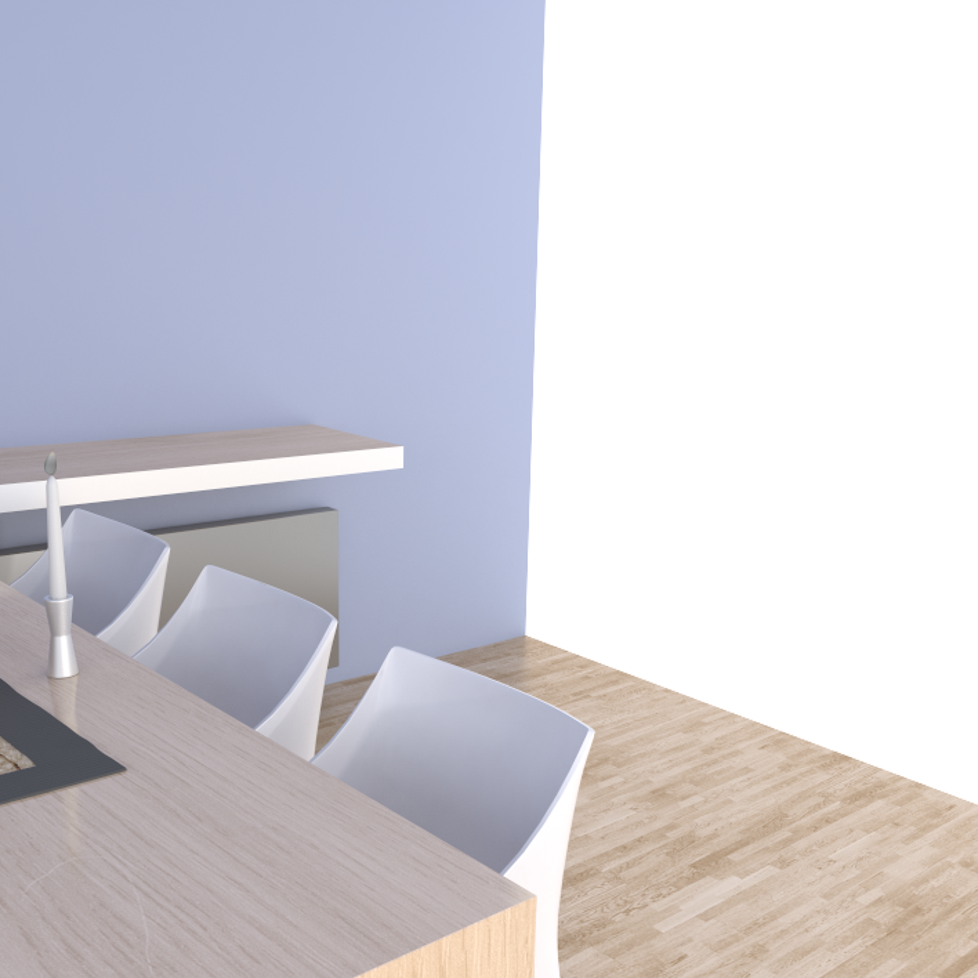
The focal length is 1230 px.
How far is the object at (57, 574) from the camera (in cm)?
185.6
